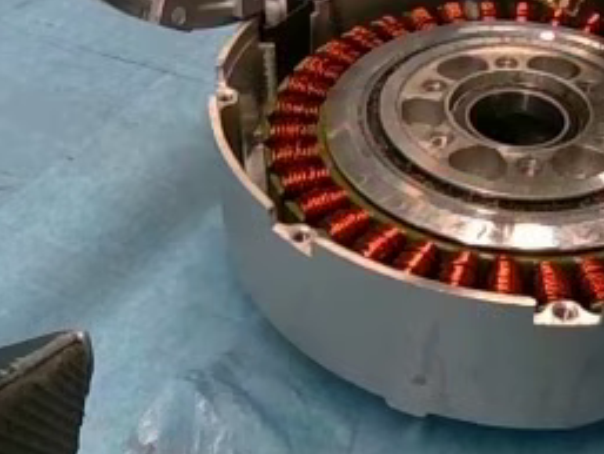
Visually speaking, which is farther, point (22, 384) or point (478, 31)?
point (478, 31)

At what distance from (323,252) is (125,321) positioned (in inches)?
1.94

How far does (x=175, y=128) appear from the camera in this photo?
189mm

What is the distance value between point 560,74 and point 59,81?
0.354 feet

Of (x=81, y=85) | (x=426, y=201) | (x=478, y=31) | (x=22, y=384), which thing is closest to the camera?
(x=22, y=384)

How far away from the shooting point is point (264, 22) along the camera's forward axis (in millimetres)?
158

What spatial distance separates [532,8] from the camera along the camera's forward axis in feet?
0.557

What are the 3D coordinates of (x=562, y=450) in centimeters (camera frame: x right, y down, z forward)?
(3.8, 3.2, 13.0)

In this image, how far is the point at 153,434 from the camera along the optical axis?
13.2 centimetres

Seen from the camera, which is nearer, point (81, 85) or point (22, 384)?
point (22, 384)

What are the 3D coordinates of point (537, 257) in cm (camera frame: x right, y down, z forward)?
(3.1, 0.4, 12.2)

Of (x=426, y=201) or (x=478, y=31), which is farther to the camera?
(x=478, y=31)

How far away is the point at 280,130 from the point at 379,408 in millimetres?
45

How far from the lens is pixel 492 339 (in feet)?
0.360

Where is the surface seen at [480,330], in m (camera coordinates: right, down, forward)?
(0.021, 0.013, 0.109)

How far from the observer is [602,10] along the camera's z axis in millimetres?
168

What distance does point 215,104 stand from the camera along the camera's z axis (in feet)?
0.452

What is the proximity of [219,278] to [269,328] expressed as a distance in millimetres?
15

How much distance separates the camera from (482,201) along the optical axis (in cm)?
12.8

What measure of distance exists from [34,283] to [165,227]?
25 mm

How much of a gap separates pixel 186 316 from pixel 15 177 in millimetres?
51

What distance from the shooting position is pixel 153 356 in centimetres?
14.4

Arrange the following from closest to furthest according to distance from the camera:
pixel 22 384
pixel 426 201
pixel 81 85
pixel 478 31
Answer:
pixel 22 384 → pixel 426 201 → pixel 478 31 → pixel 81 85
